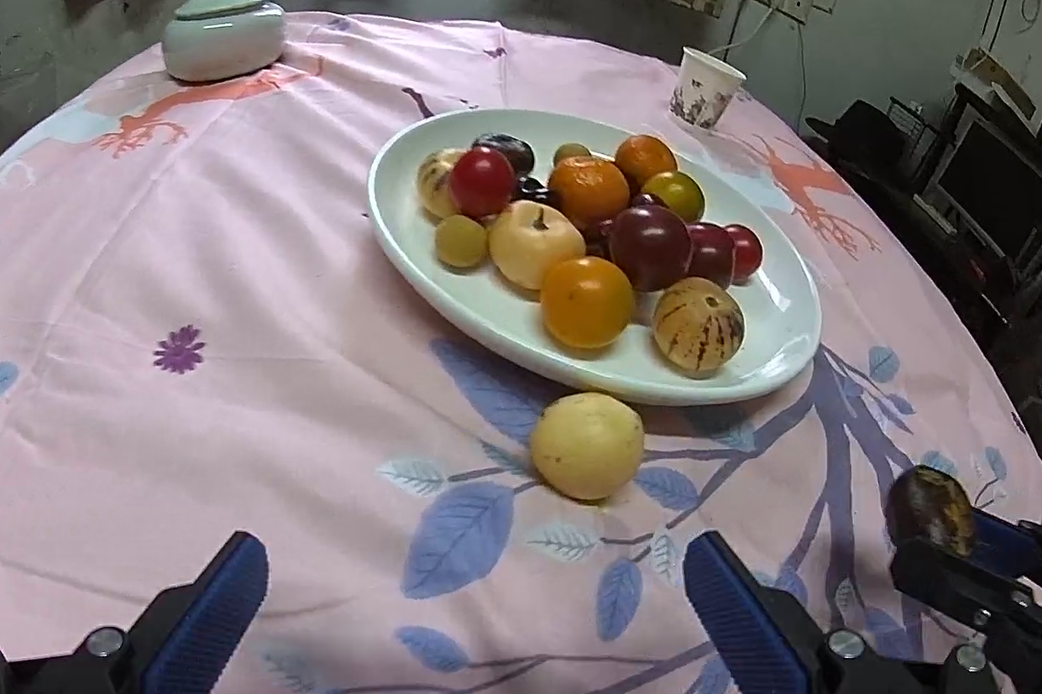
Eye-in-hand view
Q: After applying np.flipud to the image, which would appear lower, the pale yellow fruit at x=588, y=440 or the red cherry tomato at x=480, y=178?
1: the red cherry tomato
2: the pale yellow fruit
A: 1
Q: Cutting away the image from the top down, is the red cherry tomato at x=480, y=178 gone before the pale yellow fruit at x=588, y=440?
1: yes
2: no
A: 1
